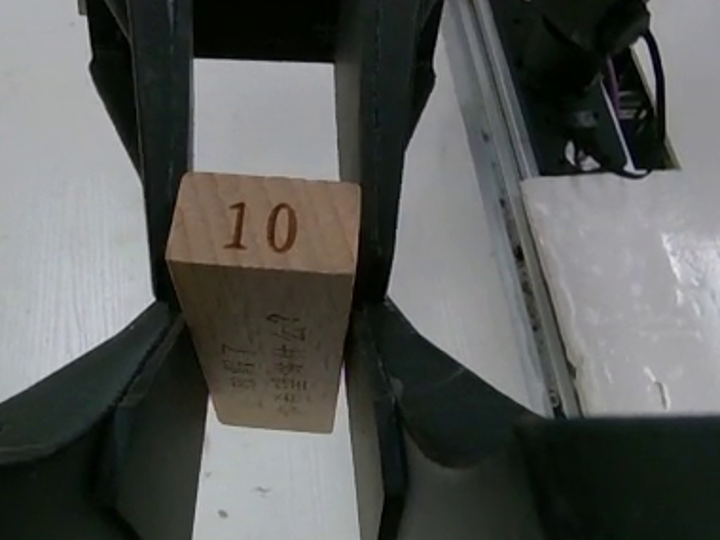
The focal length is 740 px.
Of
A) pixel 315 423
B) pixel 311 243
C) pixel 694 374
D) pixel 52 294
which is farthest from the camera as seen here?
pixel 694 374

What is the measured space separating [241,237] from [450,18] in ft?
1.914

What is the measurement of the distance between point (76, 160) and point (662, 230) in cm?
44.4

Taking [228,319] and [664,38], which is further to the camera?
[664,38]

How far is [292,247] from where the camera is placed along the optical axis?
0.103m

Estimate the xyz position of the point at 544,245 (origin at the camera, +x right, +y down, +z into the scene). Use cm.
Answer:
(13.6, -1.9, 56.1)

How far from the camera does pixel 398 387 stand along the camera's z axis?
9.0cm

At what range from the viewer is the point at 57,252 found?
1.640 feet

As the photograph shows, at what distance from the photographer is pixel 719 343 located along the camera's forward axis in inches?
21.62

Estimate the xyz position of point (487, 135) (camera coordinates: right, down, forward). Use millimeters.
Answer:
(102, -108, 596)

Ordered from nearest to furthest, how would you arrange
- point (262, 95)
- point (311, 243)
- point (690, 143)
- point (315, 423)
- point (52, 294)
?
point (311, 243) → point (315, 423) → point (52, 294) → point (262, 95) → point (690, 143)

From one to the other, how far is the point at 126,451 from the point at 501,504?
0.153 ft

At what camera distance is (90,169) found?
1.733 feet

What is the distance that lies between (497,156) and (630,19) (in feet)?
0.459

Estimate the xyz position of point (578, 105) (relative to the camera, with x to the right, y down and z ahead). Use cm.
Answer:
(17.7, -13.5, 60.9)

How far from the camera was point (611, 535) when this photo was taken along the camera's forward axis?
32 millimetres

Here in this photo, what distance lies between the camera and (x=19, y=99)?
54.1 centimetres

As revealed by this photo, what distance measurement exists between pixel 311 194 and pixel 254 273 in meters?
0.014

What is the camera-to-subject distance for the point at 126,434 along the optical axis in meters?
0.075

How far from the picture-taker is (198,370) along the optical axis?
115 millimetres

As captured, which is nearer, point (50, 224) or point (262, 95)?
point (50, 224)

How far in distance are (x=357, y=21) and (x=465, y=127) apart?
48.6 centimetres
